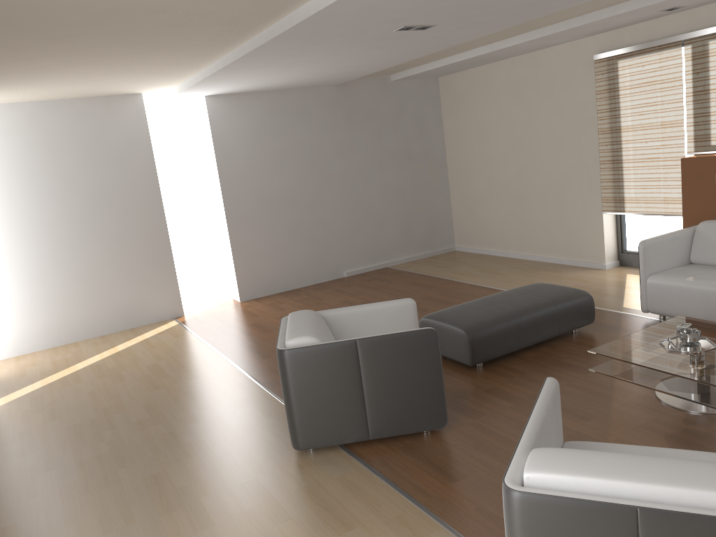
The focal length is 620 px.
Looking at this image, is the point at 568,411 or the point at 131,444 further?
the point at 131,444

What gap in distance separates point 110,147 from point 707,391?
6124 mm

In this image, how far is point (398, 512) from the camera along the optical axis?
2.92 m

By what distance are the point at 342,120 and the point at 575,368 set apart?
4970mm

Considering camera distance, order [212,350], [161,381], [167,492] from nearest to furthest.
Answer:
[167,492] < [161,381] < [212,350]

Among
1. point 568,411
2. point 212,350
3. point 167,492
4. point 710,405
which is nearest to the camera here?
point 710,405

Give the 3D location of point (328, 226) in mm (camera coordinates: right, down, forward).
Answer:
(-394, -561, 8221)

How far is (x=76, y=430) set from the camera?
439 cm

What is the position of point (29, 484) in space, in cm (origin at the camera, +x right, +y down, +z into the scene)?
(-195, 128, 368)

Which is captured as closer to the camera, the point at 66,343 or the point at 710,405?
the point at 710,405

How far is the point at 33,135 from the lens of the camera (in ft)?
21.1

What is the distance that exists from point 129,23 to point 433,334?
2572 millimetres

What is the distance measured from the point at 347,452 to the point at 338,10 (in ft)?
8.56

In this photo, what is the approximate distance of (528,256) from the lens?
7.95 m

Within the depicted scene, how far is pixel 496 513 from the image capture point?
2.81m

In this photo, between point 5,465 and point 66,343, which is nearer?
point 5,465

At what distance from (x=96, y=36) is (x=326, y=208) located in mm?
4479

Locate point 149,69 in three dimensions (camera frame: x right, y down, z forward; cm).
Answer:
(-183, -174, 543)

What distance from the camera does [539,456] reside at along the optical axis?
1898 millimetres

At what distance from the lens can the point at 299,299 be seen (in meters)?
7.46

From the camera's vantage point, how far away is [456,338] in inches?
178

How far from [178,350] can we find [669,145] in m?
5.14

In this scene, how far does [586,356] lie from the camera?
4508 millimetres
